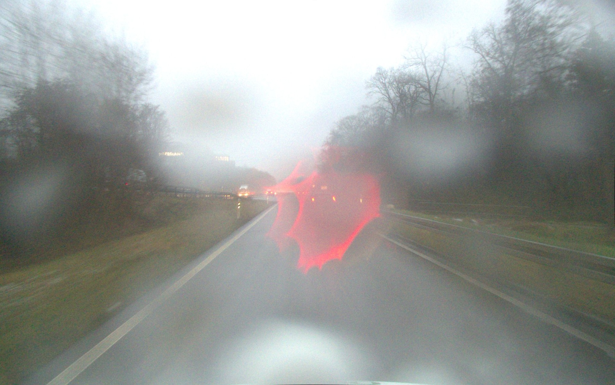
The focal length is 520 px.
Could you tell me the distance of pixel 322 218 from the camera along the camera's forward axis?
27.4m

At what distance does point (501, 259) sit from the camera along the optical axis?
995 centimetres

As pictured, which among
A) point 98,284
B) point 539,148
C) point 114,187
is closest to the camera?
point 98,284

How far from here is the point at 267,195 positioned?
57.1m

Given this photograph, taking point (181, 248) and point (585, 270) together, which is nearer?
point (585, 270)

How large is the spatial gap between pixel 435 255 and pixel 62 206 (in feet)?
39.3

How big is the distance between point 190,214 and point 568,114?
21.6 m

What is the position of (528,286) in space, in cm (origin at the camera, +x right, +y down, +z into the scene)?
(351, 149, 839)

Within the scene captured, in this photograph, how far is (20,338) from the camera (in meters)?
5.46

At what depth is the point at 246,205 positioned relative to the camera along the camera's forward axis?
27.2 metres

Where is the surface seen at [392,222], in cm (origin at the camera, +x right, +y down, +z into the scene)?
(345, 134, 2221)

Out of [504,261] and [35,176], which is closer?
[504,261]

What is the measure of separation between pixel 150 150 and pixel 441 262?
1486 cm

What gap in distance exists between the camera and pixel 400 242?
16.0 metres

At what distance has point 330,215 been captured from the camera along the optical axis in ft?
89.9

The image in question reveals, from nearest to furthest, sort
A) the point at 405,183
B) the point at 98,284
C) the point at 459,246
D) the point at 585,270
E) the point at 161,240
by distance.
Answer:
the point at 585,270
the point at 98,284
the point at 459,246
the point at 161,240
the point at 405,183

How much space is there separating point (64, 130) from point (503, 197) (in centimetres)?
2974

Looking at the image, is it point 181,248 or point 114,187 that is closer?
point 181,248

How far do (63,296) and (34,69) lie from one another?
34.2 ft

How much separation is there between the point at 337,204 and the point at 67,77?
14360 mm

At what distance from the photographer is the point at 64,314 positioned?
6475 mm

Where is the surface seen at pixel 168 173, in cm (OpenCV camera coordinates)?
(-692, -75, 2487)

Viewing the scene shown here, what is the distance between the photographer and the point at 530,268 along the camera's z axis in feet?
30.4
